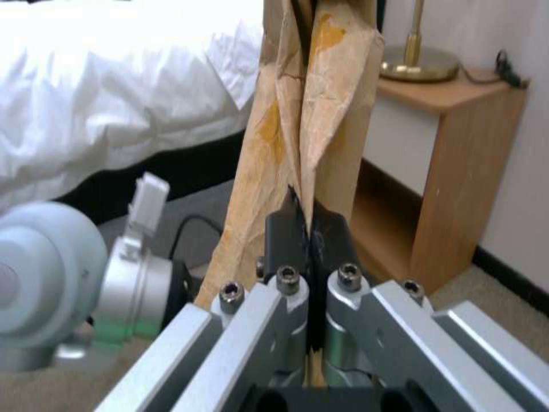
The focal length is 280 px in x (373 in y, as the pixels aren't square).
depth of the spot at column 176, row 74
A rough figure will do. About 68 centimetres.
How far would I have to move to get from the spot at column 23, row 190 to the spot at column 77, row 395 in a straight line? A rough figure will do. Straight line: 37 centimetres.
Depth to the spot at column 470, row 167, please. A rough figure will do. Somewhere near 69 centimetres.
